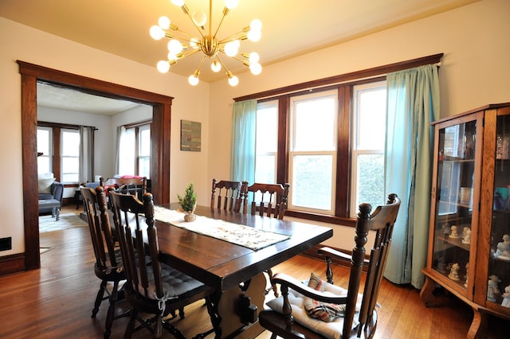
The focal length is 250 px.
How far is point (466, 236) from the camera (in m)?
1.945
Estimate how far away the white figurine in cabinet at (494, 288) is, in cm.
173.5
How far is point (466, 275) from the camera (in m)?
1.880
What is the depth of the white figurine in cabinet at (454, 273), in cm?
199.2
